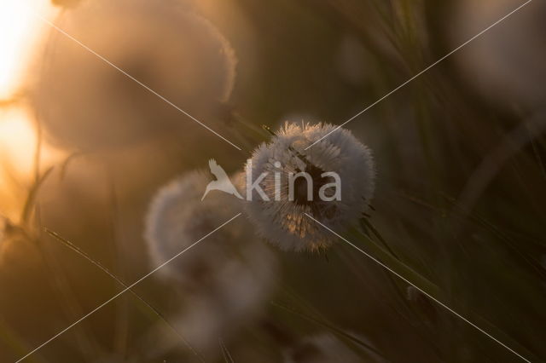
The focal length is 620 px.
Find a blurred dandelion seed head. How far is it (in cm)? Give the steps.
Position in the image: (313, 163)
Endpoints: (267, 239), (349, 132)
Span in the image = √((349 − 267)² + (239 − 132)²) = 135 px
Actual span ≈ 4.4 cm
Distance = focal length × actual span ÷ span in the image = 620 × 4.4 ÷ 135 = 20.2 cm
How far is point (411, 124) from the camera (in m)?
0.213
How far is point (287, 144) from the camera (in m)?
0.202
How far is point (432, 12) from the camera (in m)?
0.210
